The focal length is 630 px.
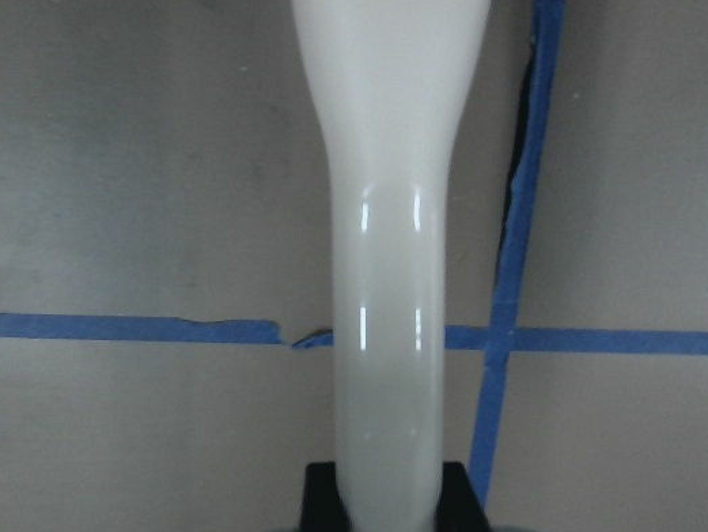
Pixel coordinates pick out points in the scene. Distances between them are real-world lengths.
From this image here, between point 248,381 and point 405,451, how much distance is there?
12.7 centimetres

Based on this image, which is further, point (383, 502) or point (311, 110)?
point (311, 110)

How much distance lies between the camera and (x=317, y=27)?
0.379 ft

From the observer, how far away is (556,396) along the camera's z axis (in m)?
0.25

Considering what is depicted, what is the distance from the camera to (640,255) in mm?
229

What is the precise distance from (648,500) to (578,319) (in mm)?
95

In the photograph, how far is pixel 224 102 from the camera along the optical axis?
20.6 cm

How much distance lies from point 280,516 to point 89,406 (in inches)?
3.62

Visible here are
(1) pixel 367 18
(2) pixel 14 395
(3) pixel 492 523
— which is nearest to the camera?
(1) pixel 367 18

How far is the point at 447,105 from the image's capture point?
119mm

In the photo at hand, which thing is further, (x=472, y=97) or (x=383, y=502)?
(x=472, y=97)

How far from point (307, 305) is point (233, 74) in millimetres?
85

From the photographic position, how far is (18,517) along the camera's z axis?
0.26 metres

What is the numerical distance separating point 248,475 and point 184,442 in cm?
3.0

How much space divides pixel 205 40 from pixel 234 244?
6.8cm

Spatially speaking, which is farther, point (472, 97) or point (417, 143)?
point (472, 97)

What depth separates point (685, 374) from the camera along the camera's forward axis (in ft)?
0.81

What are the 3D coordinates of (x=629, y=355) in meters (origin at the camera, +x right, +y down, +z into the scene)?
(0.106, 0.034, 0.244)

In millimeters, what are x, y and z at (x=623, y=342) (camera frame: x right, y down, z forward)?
(102, 29, 242)

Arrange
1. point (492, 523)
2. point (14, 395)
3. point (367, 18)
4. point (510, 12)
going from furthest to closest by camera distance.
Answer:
point (492, 523) → point (14, 395) → point (510, 12) → point (367, 18)

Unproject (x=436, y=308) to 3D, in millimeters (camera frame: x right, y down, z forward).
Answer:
(16, 8, 126)

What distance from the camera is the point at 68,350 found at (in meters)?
0.24

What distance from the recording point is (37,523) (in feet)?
0.86
